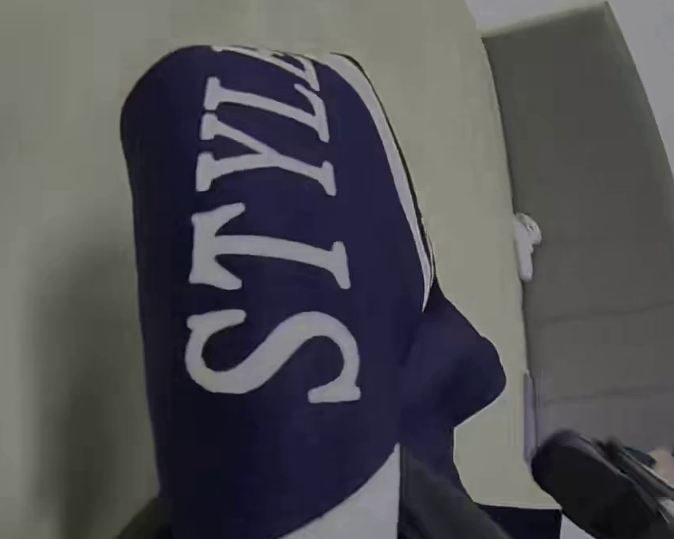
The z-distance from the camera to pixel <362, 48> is 32.4 centimeters.
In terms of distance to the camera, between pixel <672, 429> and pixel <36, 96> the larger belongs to pixel <672, 429>.
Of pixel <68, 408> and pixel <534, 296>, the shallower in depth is pixel <68, 408>.
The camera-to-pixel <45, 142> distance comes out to 10.5 centimeters.
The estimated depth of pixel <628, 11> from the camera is 101.2 centimeters.
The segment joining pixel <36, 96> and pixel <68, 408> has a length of 8.7 centimeters.
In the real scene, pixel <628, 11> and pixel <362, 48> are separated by 123.3 centimeters, point to point.
